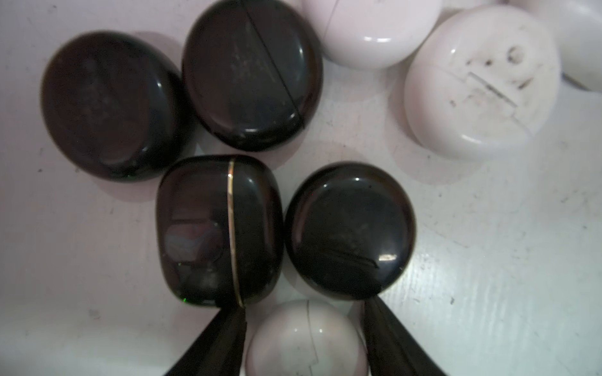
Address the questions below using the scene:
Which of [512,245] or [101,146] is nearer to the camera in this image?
[101,146]

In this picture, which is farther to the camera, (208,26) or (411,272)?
(411,272)

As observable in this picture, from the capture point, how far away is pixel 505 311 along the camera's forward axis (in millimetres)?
95

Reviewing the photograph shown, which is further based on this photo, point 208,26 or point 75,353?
point 75,353

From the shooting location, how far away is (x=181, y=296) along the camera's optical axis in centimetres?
7.7

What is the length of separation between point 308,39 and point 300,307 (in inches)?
3.61

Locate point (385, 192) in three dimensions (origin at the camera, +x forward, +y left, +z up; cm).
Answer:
(7.4, -2.9, -0.1)

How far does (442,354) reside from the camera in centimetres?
9.8

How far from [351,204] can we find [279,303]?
55 mm

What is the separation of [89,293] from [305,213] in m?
0.105

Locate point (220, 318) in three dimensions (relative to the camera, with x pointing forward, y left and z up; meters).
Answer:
(0.078, 0.029, -0.044)

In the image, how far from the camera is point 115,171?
2.87 inches

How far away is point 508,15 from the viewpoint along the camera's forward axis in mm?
69

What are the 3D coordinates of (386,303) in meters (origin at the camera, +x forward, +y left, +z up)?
(0.096, -0.038, -0.048)

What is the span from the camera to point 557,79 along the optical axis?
6.8 centimetres

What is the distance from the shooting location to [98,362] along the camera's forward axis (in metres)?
0.101

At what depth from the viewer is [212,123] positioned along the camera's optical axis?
0.234ft

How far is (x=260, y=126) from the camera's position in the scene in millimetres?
70

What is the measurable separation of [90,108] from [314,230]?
81mm

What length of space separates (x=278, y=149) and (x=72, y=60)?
7.2cm

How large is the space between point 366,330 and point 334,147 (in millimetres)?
73
